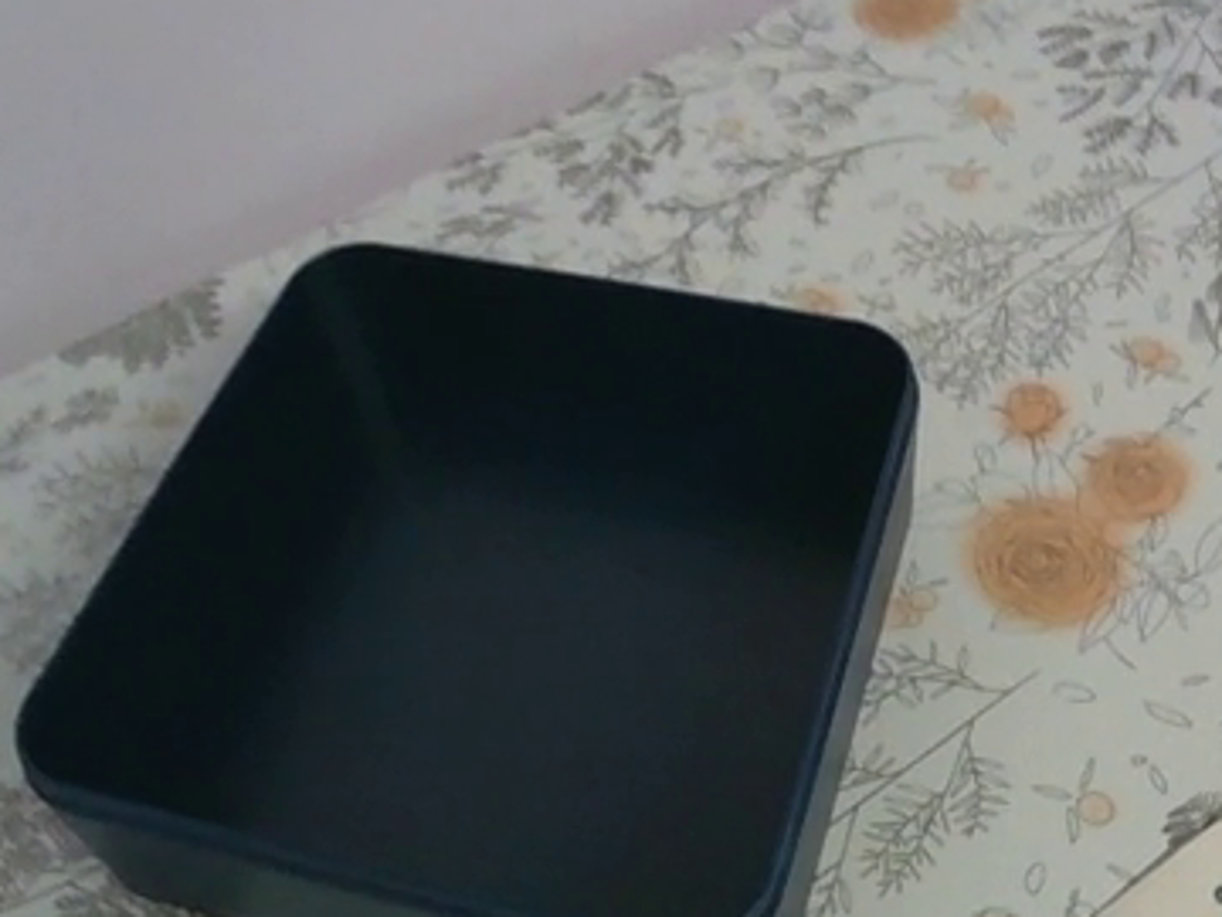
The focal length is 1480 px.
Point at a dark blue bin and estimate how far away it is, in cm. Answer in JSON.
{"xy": [442, 711], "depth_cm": 40.4}
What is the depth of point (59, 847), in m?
0.387
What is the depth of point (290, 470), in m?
0.422
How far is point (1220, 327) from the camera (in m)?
0.467
